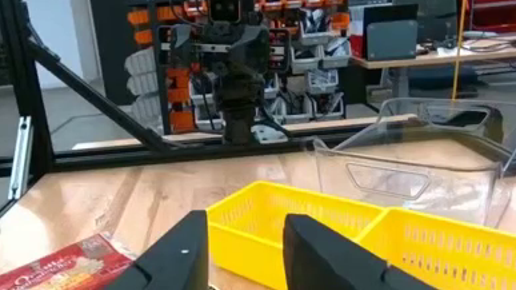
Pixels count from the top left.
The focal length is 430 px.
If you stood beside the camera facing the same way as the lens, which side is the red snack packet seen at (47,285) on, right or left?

left

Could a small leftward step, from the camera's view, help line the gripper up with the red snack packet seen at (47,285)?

yes

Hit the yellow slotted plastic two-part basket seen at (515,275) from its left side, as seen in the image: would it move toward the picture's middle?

no

